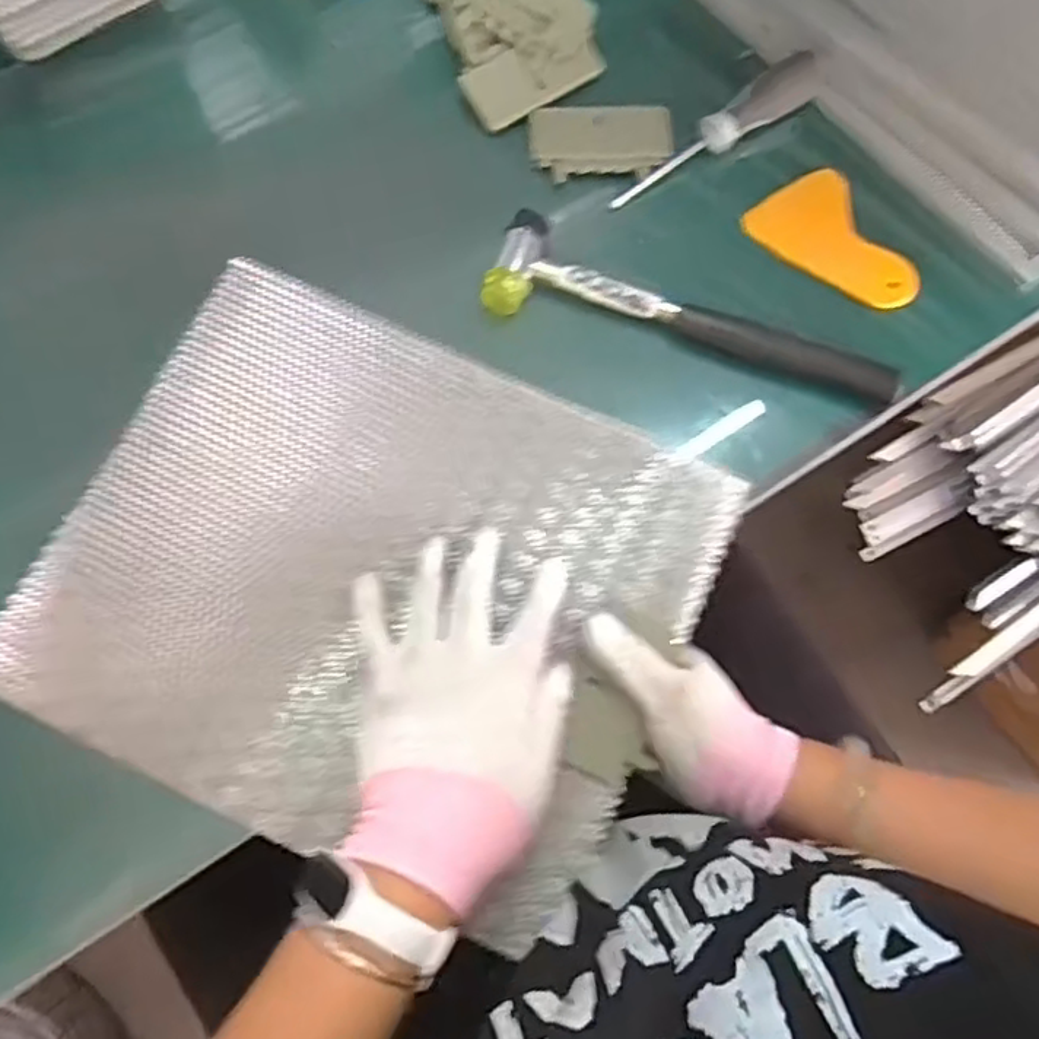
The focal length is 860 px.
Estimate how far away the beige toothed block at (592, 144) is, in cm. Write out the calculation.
Edges: (528, 146), (673, 138)
True span ≈ 9.0 cm
Apparent span = √((673 − 528)² + (146 − 138)²) = 145 px
Distance from the camera = focal length × true span ÷ apparent span = 860 × 9.0 ÷ 145 = 53.4 cm
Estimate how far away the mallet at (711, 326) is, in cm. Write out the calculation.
Edges: (504, 233), (892, 403)
True span ≈ 24.6 cm
Apparent span = √((892 − 504)² + (403 − 233)²) = 424 px
Distance from the camera = focal length × true span ÷ apparent span = 860 × 24.6 ÷ 424 = 49.9 cm
